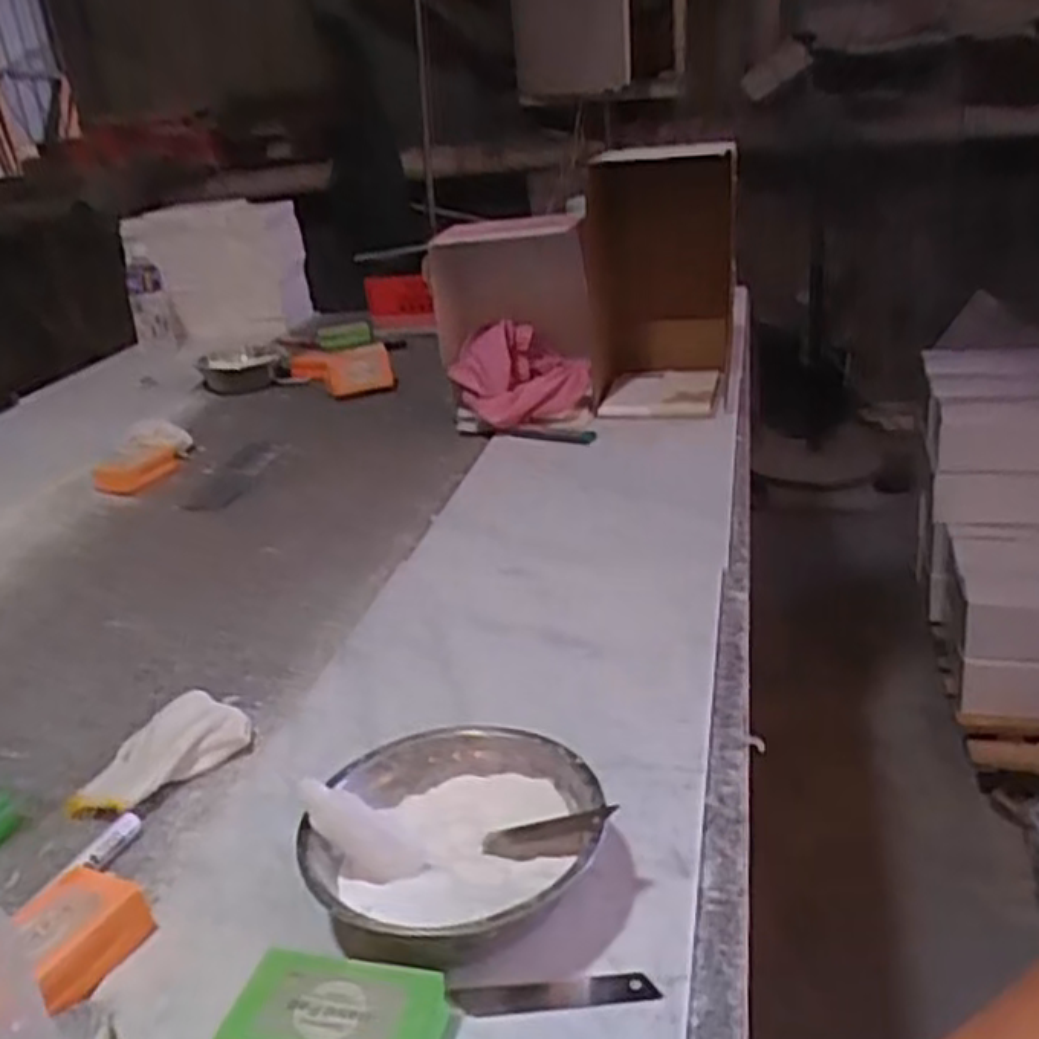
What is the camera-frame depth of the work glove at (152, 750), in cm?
70.8
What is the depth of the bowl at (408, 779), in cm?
58.0
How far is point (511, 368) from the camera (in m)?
1.295
